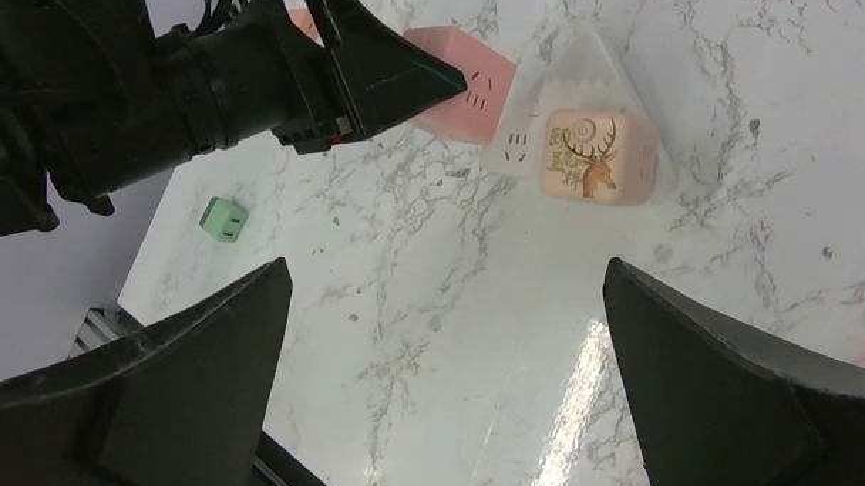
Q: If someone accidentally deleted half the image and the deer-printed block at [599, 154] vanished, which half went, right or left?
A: right
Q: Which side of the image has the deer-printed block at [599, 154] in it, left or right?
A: right
